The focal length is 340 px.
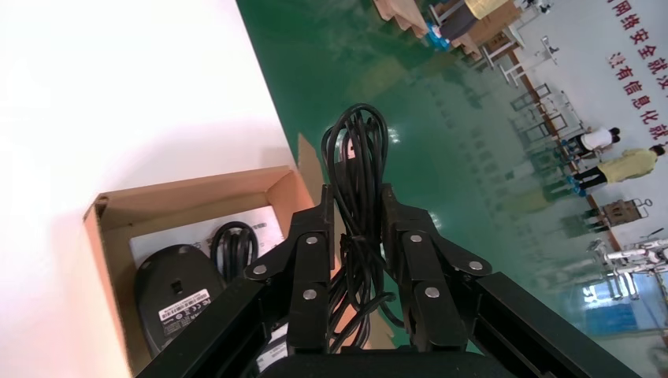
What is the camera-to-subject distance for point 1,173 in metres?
0.231

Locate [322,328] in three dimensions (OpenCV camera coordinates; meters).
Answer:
(-0.003, 0.030, 0.076)

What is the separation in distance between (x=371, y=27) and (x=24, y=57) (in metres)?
2.655

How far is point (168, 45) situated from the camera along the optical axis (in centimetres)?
37.3

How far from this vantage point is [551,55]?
12.543 feet

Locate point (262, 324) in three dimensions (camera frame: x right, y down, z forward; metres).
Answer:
(-0.020, 0.035, 0.092)

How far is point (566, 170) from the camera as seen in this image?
3.890m

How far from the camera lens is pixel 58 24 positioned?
29.6cm

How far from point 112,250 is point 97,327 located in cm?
5.5

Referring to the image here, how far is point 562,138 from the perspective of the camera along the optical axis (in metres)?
3.851

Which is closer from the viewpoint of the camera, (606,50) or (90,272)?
(90,272)

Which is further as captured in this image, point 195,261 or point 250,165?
point 250,165

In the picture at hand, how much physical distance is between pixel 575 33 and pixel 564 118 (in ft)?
2.966

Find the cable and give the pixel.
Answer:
[358, 142]

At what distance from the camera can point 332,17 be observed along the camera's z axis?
2200 mm

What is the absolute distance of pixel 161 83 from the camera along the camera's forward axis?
0.349 meters

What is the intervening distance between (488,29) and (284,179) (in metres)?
3.929

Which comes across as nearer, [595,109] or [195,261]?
[195,261]
